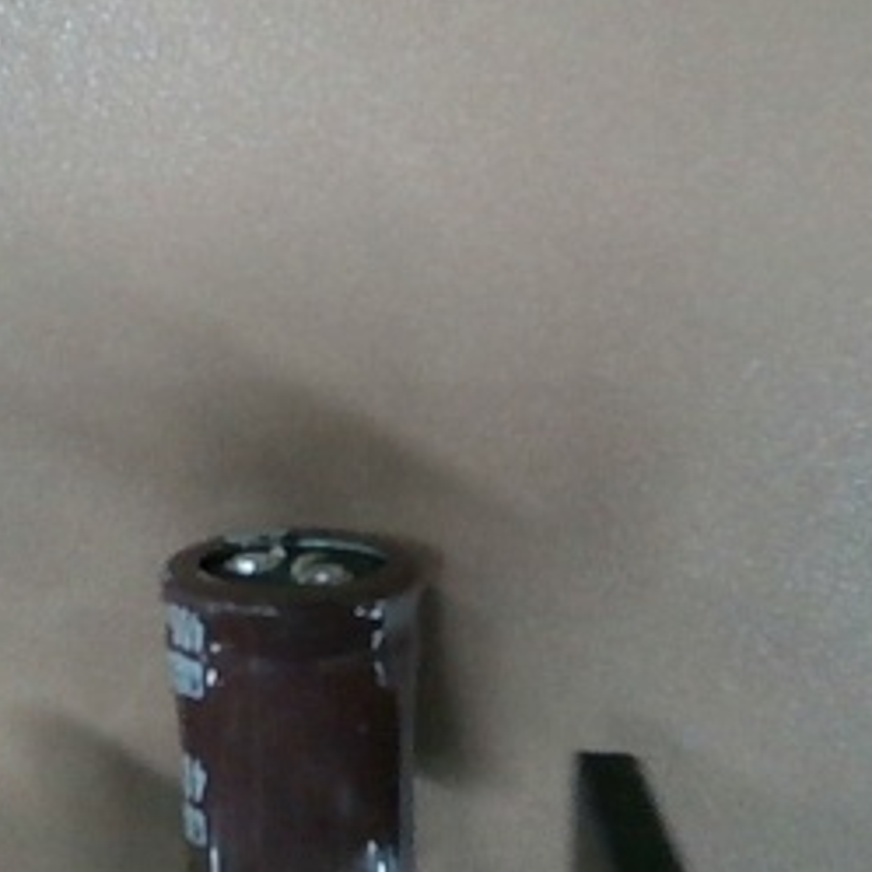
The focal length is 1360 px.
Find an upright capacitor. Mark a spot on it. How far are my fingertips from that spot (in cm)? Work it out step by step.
Where the fingertips would meet: pixel (272, 854), depth ≈ 16.4 cm
Upright capacitor: pixel (295, 870), depth ≈ 14.4 cm
Ahead = object depth - fingertip depth = 14.4 - 16.4 = -2.0 cm
Right of the fingertips ≈ 0.4 cm
Down from the fingertips ≈ -0.6 cm
Distance = √(ahead² + right² + down²) = √((-2.0)² + 0.4² + (-0.6)²) = 2.1 cm
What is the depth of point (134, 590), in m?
0.169
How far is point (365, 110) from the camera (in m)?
0.162
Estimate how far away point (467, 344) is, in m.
0.165
